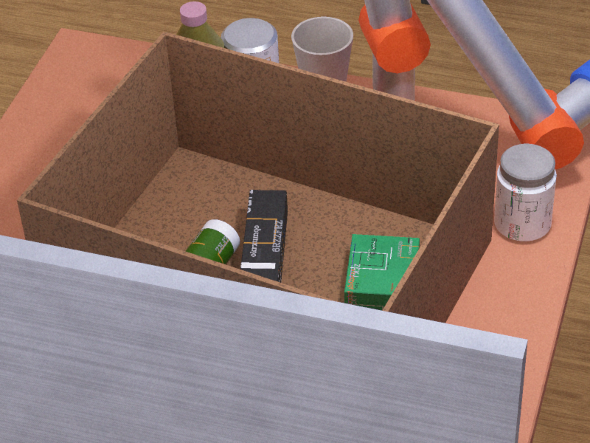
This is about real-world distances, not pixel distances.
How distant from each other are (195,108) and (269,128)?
0.317ft

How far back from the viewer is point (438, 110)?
1.664 m

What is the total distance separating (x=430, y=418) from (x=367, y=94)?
1.701 feet

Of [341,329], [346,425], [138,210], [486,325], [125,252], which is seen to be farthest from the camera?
[138,210]

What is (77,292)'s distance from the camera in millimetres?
1291

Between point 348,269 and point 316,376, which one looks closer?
point 316,376

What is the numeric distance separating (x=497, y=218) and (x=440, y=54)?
1409 millimetres

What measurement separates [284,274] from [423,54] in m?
0.291

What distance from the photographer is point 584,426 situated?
2.455 m

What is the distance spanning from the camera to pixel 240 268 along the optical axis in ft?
5.719

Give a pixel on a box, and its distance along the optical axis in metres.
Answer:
(377, 268), 1.698 metres

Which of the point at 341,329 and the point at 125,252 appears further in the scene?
the point at 125,252

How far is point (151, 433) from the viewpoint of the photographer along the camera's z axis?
1399 millimetres

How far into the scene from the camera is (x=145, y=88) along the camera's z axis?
176.8 centimetres

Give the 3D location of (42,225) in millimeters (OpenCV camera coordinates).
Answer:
(-255, 4, 1600)

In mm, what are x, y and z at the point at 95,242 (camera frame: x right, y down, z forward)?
(-198, 21, 1577)

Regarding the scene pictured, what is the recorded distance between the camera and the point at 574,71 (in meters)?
1.810

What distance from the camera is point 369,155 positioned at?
1.754 metres
